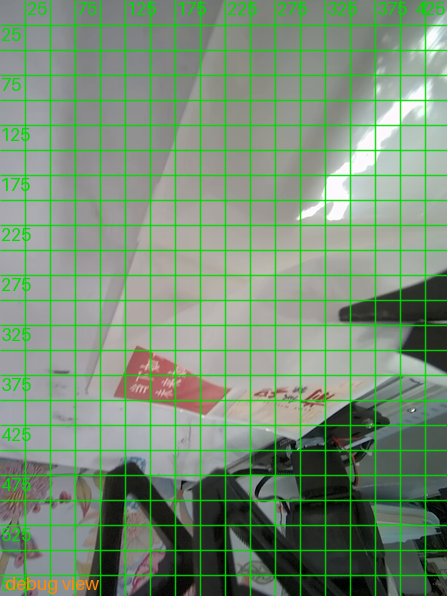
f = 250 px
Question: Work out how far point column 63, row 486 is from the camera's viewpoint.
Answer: 15.8 inches

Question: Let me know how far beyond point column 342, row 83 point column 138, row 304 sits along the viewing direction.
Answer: 2.3 inches

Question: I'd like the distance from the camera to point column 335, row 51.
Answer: 4.2 inches

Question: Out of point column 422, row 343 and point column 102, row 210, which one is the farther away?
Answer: Point column 102, row 210

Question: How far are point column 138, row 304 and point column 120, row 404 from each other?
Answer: 6.2 inches

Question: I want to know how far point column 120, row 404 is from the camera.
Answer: 10.4 inches

